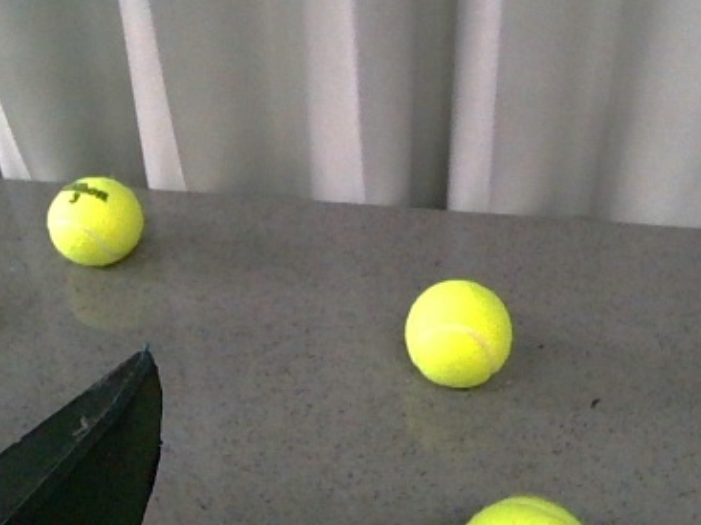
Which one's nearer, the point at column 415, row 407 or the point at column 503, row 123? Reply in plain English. Between the point at column 415, row 407 and the point at column 503, row 123, the one closer to the camera is the point at column 415, row 407.
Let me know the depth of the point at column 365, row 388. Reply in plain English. From the viewpoint of this photo, the point at column 365, row 388 is 48.7 cm away.
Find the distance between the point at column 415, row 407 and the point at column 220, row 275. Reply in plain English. The straight-line distance between the point at column 415, row 407 and the point at column 220, row 275 is 20.3 cm.
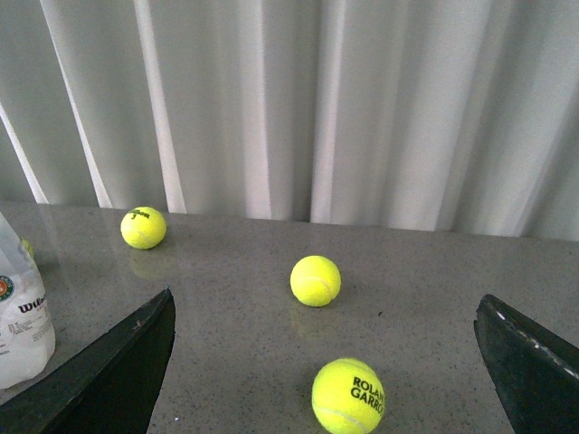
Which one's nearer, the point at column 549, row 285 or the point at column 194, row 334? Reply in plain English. Between the point at column 549, row 285 and the point at column 194, row 334, the one closer to the camera is the point at column 194, row 334.
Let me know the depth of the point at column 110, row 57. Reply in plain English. From the viewpoint of this photo, the point at column 110, row 57 is 56.7 cm away.
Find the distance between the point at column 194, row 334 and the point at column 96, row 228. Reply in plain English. The straight-line distance between the point at column 194, row 334 and the point at column 96, row 228 is 33.6 cm.
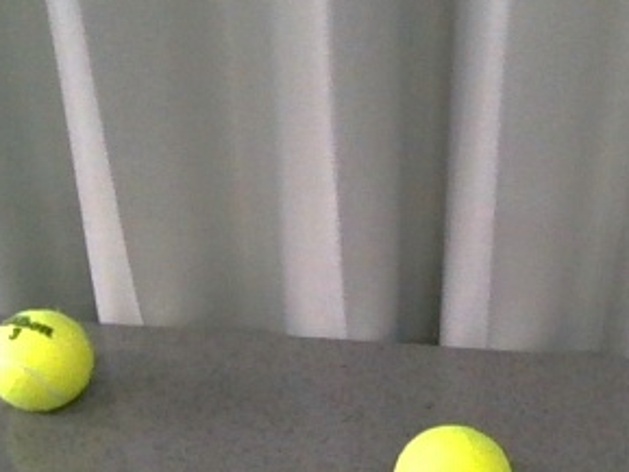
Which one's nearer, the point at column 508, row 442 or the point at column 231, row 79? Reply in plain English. Between the point at column 508, row 442 and the point at column 231, row 79, the one closer to the camera is the point at column 508, row 442.
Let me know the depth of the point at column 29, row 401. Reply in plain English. From the viewpoint of this photo, the point at column 29, row 401 is 58.0 cm away.
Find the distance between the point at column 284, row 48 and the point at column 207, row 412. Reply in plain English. The straight-line distance between the point at column 284, row 48 and the point at column 207, row 412 is 25.0 cm.
